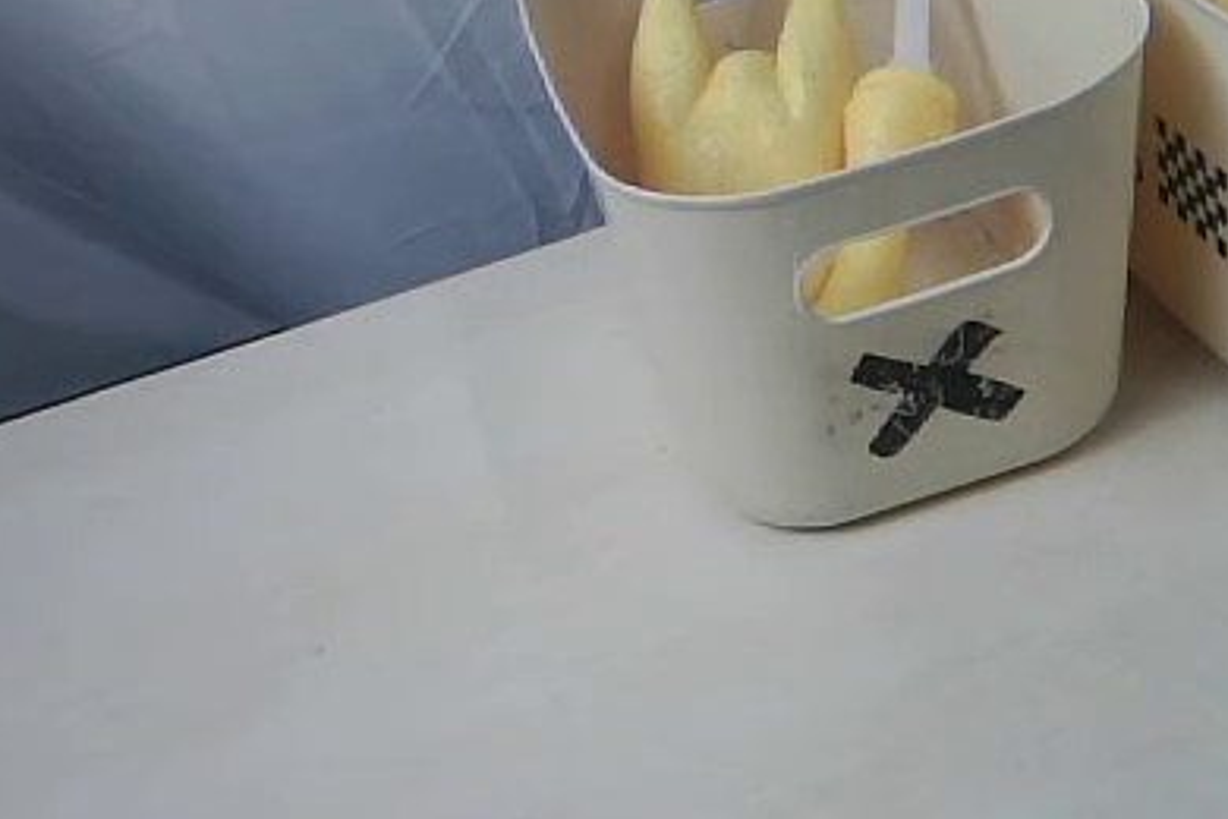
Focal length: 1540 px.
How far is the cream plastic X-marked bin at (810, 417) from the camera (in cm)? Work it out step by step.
Physical size: about 16.2 cm
Opposite edges: (612, 223), (1128, 223)
Size in the image = 1128 - 612 = 516 px
Depth = focal length * physical size / size in the image = 1540 * 16.2 / 516 = 48.3 cm
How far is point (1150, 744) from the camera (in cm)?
45.8
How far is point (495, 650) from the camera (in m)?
0.536
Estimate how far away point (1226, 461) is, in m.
0.535
